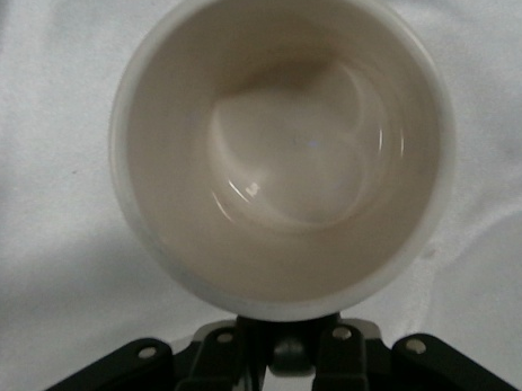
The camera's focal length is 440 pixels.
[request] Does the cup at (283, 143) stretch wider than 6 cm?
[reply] yes
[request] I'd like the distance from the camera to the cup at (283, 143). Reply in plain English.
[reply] About 18.0 cm.
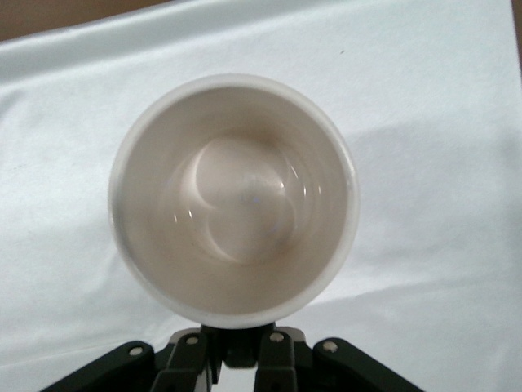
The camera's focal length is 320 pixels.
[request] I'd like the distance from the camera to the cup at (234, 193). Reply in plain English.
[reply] About 18.9 cm.
